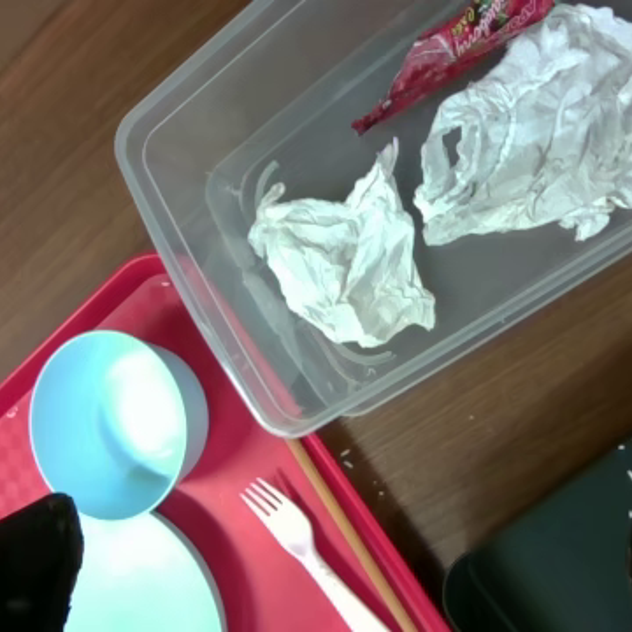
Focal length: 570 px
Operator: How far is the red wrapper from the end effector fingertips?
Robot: approximately 296 mm
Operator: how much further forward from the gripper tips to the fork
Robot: approximately 203 mm
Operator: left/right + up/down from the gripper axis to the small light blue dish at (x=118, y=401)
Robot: left: 166 mm, down: 150 mm
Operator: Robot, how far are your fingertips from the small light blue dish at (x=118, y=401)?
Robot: approximately 347 mm
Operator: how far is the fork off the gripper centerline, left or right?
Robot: left: 48 mm
